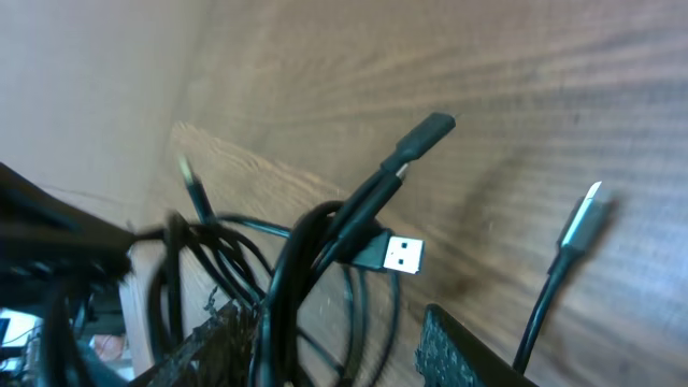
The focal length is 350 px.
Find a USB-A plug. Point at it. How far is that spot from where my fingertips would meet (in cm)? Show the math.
Where the fingertips would meet: at (340, 320), depth ~ 9.5 cm
USB-A plug: at (400, 255), depth ~ 13.1 cm
Ahead = object depth - fingertip depth = 13.1 - 9.5 = 3.6 cm
Right of the fingertips ~ 2.2 cm
Down from the fingertips ~ -1.1 cm
Distance = sqrt(ahead**2 + right**2 + down**2) = sqrt(3.6**2 + 2.2**2 + (-1.1)**2) = 4.4 cm
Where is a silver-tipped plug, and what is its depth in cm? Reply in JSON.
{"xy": [583, 215], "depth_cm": 15.4}
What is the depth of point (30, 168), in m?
0.69
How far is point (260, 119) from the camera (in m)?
0.45
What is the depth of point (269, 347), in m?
0.11
